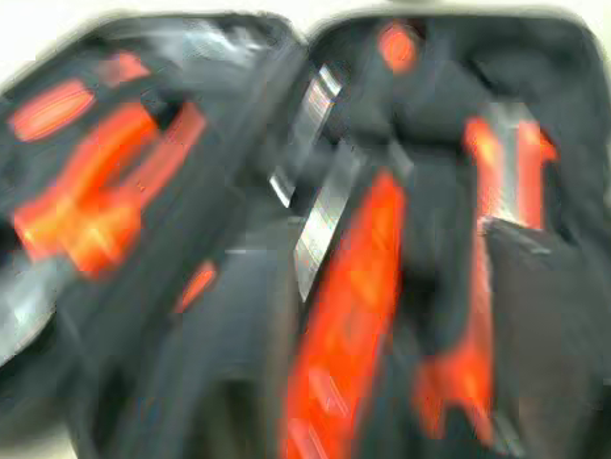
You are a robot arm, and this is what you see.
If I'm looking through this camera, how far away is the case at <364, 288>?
The case at <364, 288> sits 15.1 cm from the camera.
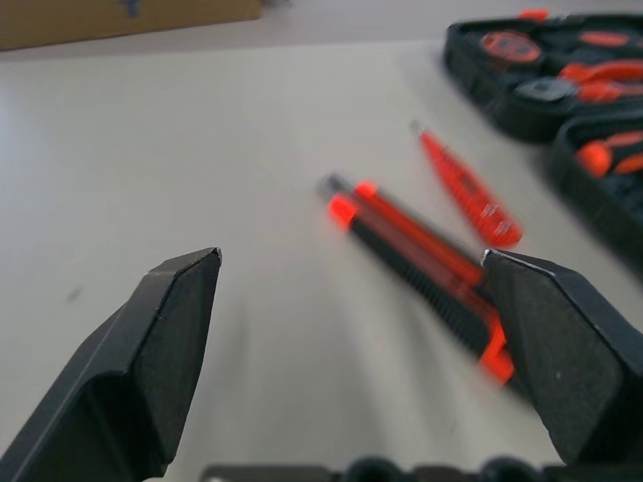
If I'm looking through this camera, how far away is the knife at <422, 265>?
The knife at <422, 265> sits 18.1 cm from the camera.
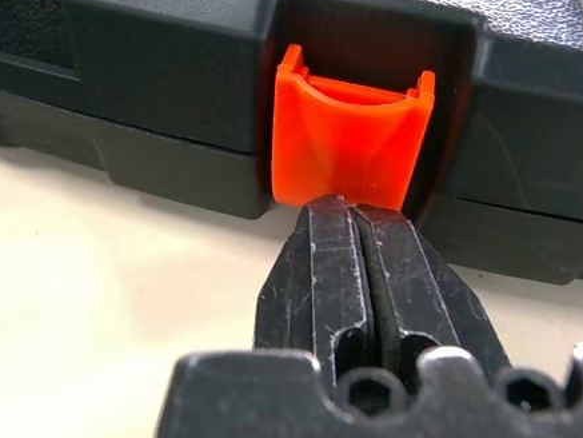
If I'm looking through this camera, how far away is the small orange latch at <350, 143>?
The small orange latch at <350, 143> sits 9.6 cm from the camera.
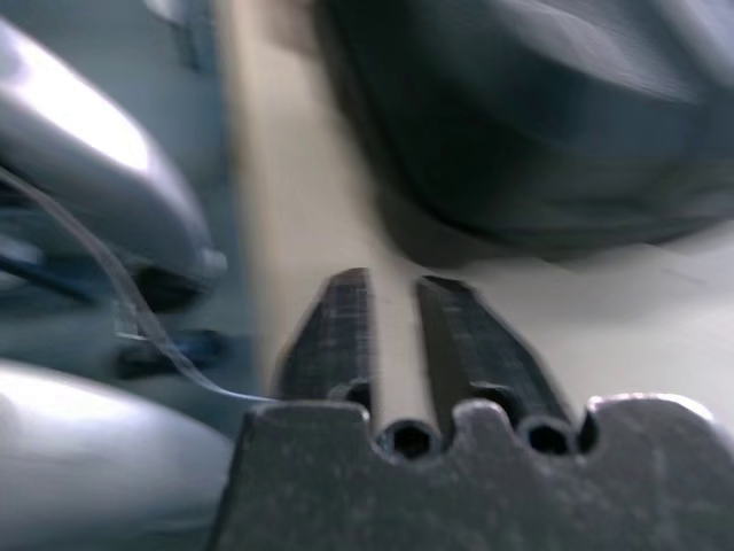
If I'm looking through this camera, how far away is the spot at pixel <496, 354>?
The spot at pixel <496, 354> sits 7.0 cm from the camera.
